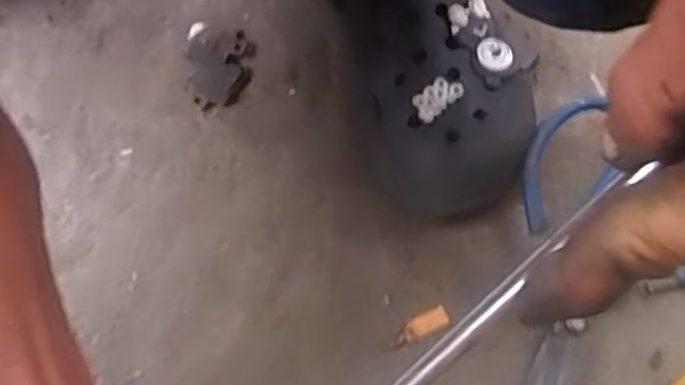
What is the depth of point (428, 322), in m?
0.38
